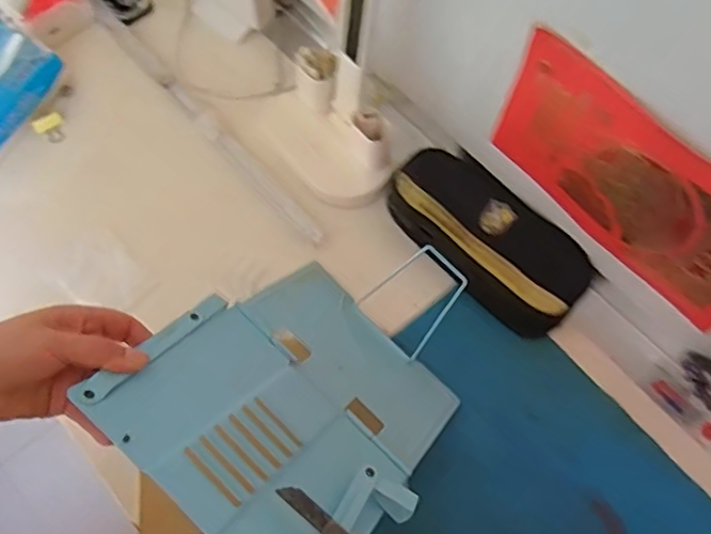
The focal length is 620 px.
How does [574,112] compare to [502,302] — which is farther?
[502,302]

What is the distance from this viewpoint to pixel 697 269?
529 millimetres

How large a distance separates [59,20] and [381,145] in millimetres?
417

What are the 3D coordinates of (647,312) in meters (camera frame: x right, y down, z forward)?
(0.297, 0.047, 0.632)

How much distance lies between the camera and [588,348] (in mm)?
637

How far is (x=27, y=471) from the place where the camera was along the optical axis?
1.240m

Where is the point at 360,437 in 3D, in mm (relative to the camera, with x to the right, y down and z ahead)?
(4, 140, 496)

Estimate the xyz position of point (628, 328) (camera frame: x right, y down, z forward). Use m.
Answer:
(0.281, 0.064, 0.638)

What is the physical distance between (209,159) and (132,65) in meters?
0.161

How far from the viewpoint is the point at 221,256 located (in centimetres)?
64.6

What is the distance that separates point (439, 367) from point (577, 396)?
143 mm

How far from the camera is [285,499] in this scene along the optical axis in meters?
0.399

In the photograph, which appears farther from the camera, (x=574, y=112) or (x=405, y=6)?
(x=405, y=6)

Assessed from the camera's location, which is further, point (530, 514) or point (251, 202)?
point (251, 202)

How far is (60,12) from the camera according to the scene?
735mm

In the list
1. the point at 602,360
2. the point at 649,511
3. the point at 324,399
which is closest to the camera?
the point at 324,399

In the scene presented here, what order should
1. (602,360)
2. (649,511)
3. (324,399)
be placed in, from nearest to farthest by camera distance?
(324,399), (649,511), (602,360)

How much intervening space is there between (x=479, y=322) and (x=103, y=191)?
42.8 centimetres

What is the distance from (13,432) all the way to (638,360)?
1164mm

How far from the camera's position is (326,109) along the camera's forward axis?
2.312ft

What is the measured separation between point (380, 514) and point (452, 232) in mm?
305

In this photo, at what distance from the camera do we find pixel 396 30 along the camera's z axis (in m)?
0.624

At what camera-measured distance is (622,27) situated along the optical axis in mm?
644
